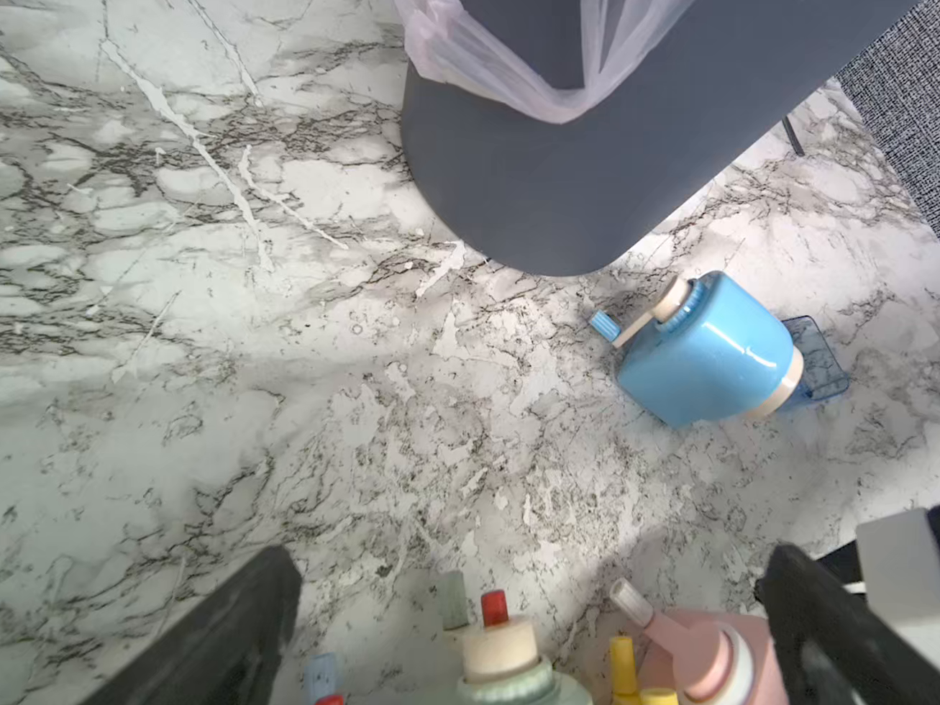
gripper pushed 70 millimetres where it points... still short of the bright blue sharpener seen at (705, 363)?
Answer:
yes
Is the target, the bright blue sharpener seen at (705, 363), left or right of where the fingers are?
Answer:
Easy: right.
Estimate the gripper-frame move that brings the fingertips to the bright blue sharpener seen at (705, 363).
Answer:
The gripper should go 95 millimetres to the right, 54 millimetres down and 144 millimetres forward.
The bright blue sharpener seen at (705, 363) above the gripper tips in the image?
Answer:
Yes.
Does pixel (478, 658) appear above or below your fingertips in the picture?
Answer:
In the picture, pixel (478, 658) is below the fingertips.
